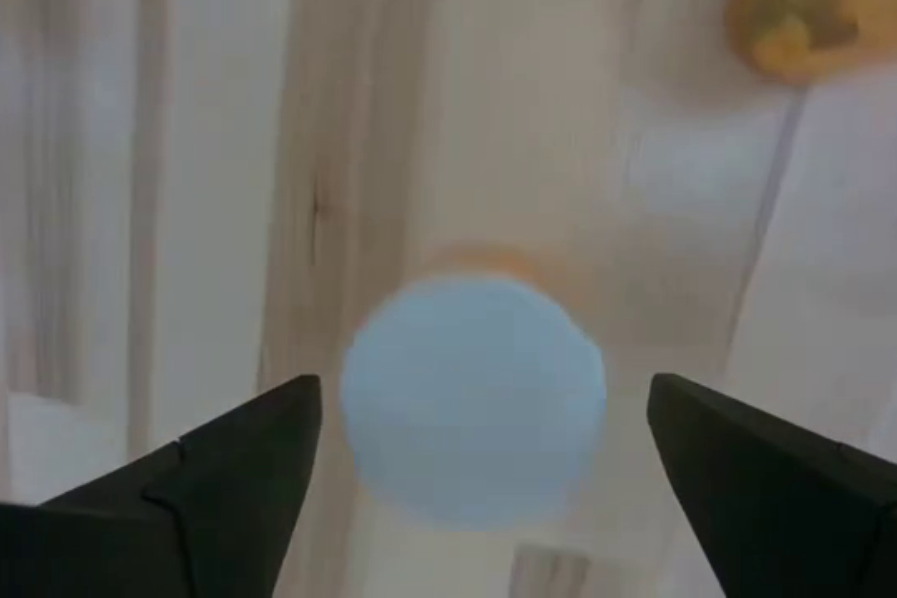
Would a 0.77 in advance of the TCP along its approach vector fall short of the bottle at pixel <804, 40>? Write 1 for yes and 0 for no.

1

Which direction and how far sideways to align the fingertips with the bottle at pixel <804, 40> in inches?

2.9 right

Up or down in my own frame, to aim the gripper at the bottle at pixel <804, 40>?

up

